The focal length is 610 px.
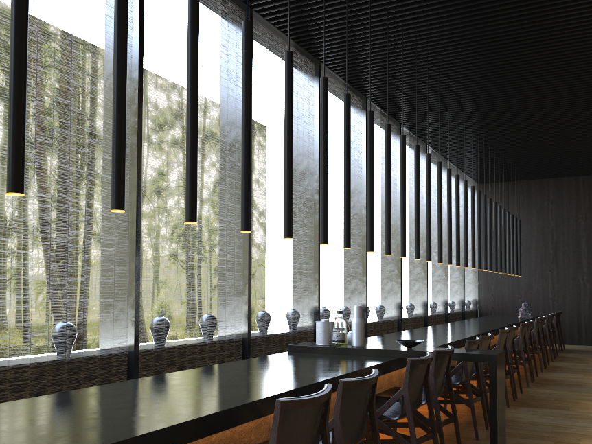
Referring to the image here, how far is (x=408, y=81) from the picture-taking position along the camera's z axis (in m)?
7.92

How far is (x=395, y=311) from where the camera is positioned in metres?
9.64

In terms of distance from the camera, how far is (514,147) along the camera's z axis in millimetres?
11480

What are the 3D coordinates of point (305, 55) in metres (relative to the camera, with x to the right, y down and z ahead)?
(0.11, -1.90, 7.10)

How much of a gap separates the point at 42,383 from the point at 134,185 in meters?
1.52

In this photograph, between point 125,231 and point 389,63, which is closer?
point 125,231

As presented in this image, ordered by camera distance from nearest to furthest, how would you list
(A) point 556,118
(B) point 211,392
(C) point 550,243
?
1. (B) point 211,392
2. (A) point 556,118
3. (C) point 550,243

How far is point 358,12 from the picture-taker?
603 cm

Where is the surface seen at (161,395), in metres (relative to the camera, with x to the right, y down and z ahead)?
(-0.68, 0.88, 3.04)

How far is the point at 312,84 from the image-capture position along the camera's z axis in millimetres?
7335

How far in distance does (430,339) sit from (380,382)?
5.04ft

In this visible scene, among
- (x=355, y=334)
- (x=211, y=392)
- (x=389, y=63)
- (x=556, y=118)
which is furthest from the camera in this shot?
(x=556, y=118)

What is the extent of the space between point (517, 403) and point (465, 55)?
13.0ft

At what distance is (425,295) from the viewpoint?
1095 cm

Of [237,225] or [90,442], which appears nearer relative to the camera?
[90,442]

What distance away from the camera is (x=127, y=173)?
4.53 m

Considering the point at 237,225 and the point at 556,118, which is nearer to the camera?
the point at 237,225

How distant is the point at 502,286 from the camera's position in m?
14.7

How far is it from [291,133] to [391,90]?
4.59 m

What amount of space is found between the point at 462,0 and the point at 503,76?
2.27m

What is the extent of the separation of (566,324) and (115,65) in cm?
1355

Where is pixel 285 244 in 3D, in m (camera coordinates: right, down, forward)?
(-0.11, 0.24, 6.50)

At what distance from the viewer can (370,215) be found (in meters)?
5.38
